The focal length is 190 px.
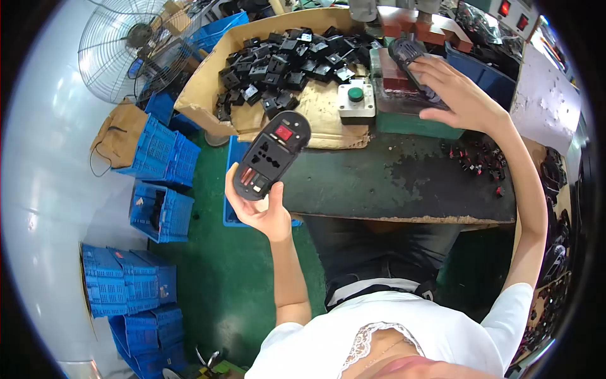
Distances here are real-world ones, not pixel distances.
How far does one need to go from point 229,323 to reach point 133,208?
4.038ft

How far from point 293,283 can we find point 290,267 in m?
0.042

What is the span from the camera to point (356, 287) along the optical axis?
1.241 feet

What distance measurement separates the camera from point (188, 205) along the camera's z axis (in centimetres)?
127.0

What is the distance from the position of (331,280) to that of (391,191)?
27.7 centimetres

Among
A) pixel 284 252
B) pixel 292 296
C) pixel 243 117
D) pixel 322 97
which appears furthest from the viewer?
pixel 243 117

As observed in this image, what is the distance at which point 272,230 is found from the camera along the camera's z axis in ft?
0.837

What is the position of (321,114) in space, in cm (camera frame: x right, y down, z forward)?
(4.8, -15.4, 38.0)

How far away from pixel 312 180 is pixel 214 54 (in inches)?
17.26

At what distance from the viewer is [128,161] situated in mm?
830

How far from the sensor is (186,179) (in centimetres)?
129.0

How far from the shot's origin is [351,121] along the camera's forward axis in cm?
35.5

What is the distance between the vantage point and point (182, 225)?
4.068ft

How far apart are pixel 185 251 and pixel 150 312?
24.77 inches

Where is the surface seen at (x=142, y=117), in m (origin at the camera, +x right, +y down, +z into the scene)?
(-0.966, -0.444, 0.849)

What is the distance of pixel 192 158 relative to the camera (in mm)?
1367

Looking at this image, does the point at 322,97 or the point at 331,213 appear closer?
the point at 331,213

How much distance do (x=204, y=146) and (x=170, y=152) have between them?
323mm

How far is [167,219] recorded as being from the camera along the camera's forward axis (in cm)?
111.8

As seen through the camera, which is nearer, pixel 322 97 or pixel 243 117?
pixel 322 97

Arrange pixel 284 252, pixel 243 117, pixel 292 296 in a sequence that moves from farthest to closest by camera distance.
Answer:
1. pixel 243 117
2. pixel 292 296
3. pixel 284 252

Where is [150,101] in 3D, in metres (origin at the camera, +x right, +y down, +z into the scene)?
(-1.127, -0.664, 1.046)
